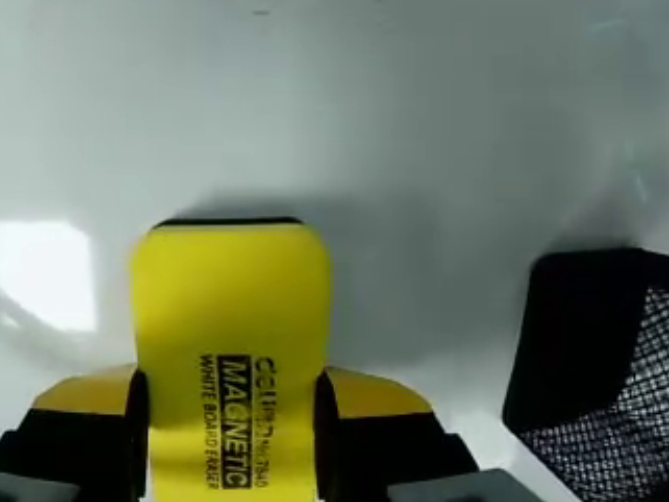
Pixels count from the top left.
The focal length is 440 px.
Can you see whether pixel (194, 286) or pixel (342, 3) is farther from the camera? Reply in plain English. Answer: Comparing pixel (194, 286) with pixel (342, 3), the object at greater depth is pixel (342, 3).
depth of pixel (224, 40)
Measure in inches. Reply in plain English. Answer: Pixel (224, 40) lies at roughly 4.6 inches from the camera.
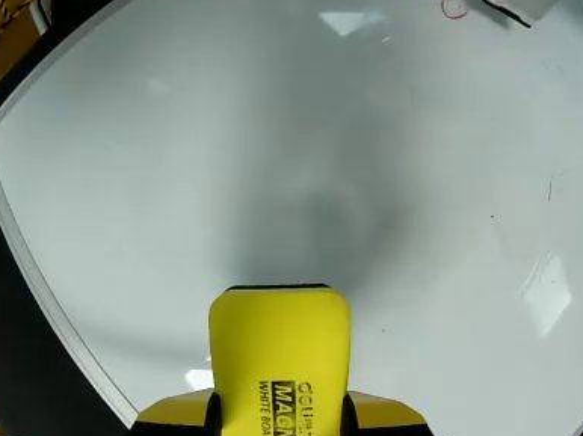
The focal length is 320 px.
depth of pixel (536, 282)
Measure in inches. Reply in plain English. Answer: Pixel (536, 282) lies at roughly 7.1 inches from the camera.
